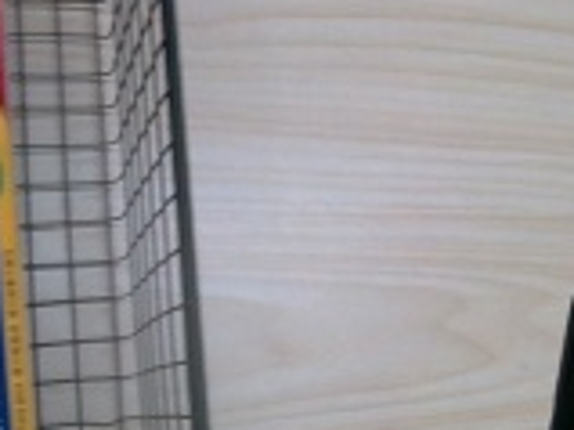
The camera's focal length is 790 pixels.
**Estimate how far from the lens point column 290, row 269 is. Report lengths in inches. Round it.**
Estimated at 11 in.

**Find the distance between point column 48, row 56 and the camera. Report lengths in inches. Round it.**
About 10 in from the camera.

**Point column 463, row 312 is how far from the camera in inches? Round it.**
Close to 12 in.

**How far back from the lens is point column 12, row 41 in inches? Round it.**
Approximately 10 in.

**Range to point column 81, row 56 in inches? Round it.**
11 in from the camera.

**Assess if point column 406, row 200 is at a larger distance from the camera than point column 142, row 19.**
Yep

